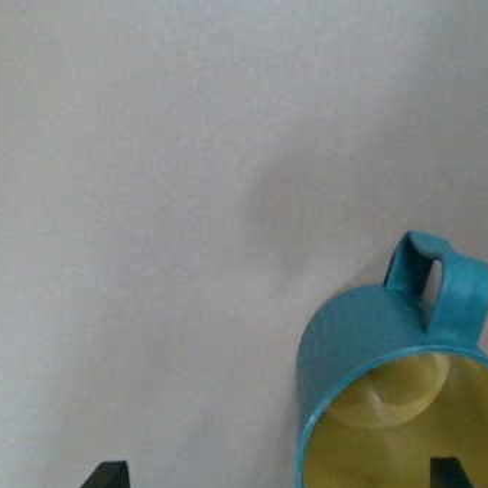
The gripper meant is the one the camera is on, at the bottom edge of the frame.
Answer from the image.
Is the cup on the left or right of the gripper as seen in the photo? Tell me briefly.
Right.
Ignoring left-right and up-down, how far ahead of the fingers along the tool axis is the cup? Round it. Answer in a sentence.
That'd be 5 centimetres.
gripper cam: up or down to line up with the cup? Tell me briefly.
Looks like down.
